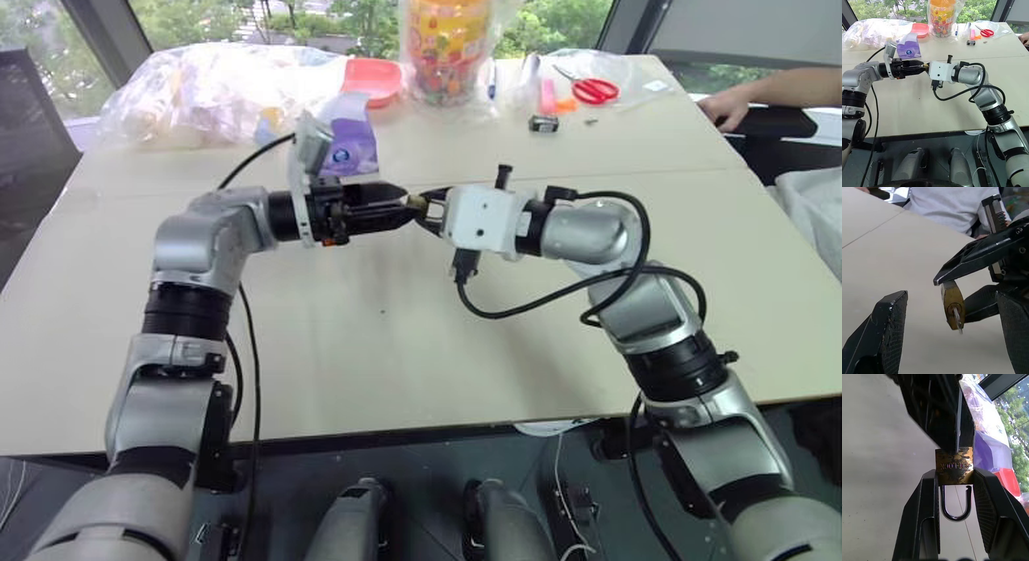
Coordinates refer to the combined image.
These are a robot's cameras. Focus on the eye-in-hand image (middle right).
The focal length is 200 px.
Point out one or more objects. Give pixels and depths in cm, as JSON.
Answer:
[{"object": "small key", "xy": [958, 319], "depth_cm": 11.2}]

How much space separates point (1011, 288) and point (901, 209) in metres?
0.586

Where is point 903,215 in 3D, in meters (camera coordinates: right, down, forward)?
(-0.095, -0.193, 0.583)

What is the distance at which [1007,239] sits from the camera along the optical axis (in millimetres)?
130

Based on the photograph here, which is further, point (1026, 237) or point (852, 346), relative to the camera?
point (1026, 237)

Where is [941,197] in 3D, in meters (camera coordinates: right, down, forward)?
(0.026, -0.363, 0.856)

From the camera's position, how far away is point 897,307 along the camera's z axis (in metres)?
0.083

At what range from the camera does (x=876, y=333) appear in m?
0.065

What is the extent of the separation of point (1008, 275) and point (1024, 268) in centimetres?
1.3

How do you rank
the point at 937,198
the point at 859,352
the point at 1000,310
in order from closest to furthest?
the point at 859,352 → the point at 1000,310 → the point at 937,198

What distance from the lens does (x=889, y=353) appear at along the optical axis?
69 millimetres

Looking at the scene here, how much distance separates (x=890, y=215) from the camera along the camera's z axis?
0.541 meters

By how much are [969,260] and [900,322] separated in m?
0.054

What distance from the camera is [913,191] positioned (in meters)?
0.894

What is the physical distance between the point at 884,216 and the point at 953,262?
1.484 ft

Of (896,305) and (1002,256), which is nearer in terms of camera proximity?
(896,305)

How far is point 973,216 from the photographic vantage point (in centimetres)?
86.9

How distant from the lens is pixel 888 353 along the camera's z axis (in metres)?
0.068
